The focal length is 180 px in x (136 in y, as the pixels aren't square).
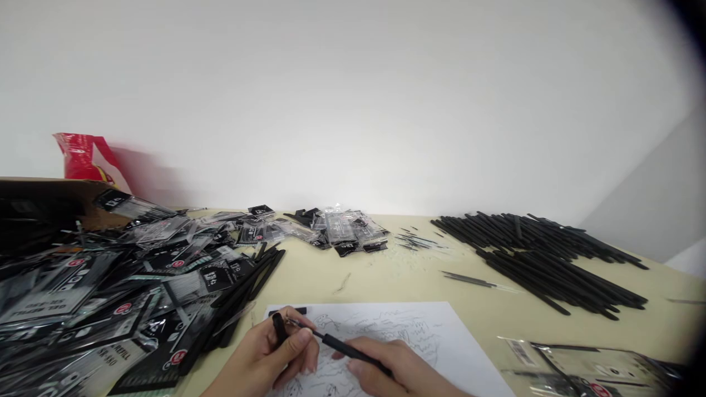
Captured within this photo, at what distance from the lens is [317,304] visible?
282mm

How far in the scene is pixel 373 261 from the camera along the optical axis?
399 millimetres

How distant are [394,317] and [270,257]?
26.7 centimetres

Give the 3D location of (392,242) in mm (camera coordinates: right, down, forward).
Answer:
(102, 156, 477)

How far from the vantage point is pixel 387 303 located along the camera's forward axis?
0.30 metres

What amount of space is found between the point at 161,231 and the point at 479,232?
780mm

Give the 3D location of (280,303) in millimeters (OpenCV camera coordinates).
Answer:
(-119, 228, 279)

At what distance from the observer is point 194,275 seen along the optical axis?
0.909ft

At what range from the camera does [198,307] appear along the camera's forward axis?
250 millimetres

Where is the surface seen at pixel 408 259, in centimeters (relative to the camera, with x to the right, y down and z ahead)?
(12.6, 18.8, 41.9)

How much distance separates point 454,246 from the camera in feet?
1.60

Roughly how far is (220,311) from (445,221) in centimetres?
64.0

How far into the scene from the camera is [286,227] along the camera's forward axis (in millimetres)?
483

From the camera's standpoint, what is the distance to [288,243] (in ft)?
1.39

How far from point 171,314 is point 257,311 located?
4.42 inches

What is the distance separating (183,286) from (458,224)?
69.0 cm

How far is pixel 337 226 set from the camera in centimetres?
47.9
